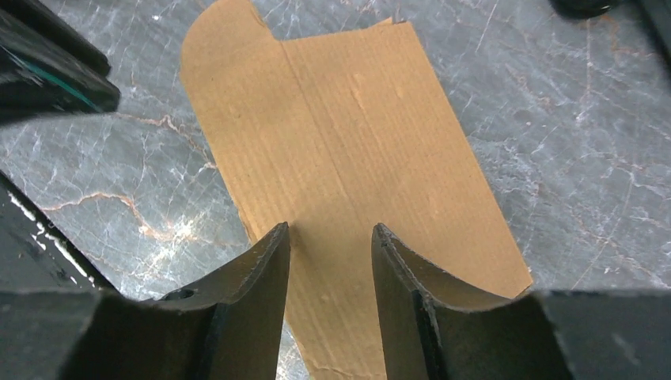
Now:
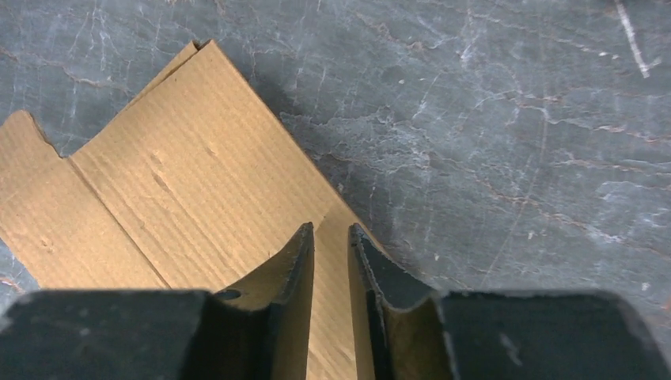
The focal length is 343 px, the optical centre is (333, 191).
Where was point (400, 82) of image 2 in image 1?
[527, 124]
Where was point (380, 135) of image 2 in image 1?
[504, 160]
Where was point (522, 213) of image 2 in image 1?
[603, 250]
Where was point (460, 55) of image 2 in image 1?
[575, 116]
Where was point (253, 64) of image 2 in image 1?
hidden
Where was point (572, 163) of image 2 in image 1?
[646, 220]
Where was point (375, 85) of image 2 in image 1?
[508, 120]
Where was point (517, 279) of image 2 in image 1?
hidden
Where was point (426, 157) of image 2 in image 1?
[536, 187]
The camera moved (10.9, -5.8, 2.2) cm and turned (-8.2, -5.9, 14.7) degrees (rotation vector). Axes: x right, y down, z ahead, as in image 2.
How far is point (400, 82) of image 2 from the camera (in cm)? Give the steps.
Match in image 1: (527, 124)
Lens distortion: small
With the camera's turn undone = (527, 124) rotated by (8.2, 5.9, -14.7) degrees = (555, 7)
Parallax in x = 555 − 400 = 155 px
Pixels from centre = 555 − 333 = 222 px
Depth = (focal length × move right − pixels from centre × move ahead) ÷ parallax = (343 × 10.9 − 222 × 2.2) ÷ 155 = (3738.7 − 488.4) ÷ 155 = 3250.3 ÷ 155 = 21.0 cm
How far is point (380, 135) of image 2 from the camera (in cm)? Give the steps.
Match in image 1: (504, 160)
Lens distortion: small
With the camera's turn undone = (504, 160) rotated by (8.2, 5.9, -14.7) degrees = (535, 55)
Parallax in x = 535 − 380 = 155 px
Pixels from centre = 535 − 333 = 202 px
Depth = (focal length × move right − pixels from centre × move ahead) ÷ parallax = (343 × 10.9 − 202 × 2.2) ÷ 155 = (3738.7 − 444.4) ÷ 155 = 3294.3 ÷ 155 = 21.3 cm
